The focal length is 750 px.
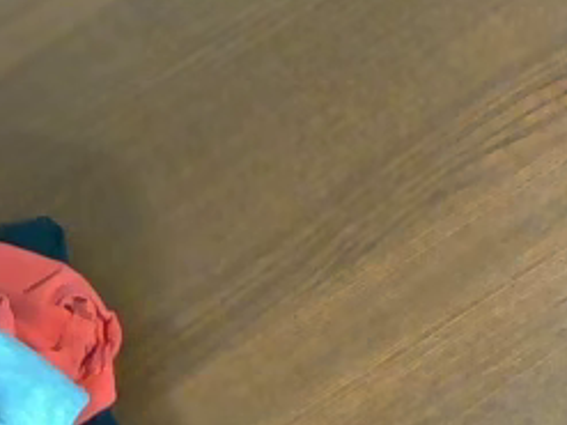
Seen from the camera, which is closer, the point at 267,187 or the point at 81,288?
the point at 81,288

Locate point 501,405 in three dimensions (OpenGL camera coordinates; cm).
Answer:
(12.2, -10.8, -41.5)

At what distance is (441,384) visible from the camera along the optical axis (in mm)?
425

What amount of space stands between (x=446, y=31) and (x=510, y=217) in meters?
0.135

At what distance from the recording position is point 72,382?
388mm

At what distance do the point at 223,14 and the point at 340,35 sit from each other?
0.291 feet

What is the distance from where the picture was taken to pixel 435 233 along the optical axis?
453mm

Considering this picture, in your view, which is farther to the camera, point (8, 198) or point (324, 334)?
point (8, 198)

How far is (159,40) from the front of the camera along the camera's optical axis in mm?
540

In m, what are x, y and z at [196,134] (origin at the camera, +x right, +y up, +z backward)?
(-0.059, 0.053, -0.510)

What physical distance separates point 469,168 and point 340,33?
132 millimetres

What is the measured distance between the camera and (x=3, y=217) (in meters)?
0.523

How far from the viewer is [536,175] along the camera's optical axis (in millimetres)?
450

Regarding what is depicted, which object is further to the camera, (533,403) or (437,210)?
(437,210)

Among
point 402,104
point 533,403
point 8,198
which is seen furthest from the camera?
point 8,198

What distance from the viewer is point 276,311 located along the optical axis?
0.459 meters

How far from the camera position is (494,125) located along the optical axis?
18.34 inches

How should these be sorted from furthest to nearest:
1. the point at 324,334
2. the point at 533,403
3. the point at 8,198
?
the point at 8,198
the point at 324,334
the point at 533,403

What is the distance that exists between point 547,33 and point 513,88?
0.148 ft

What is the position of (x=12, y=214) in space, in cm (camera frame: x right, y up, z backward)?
(-18.8, -0.1, -52.1)

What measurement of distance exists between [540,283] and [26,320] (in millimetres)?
293

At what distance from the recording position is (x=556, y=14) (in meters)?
0.480

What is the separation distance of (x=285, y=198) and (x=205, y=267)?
2.66 inches
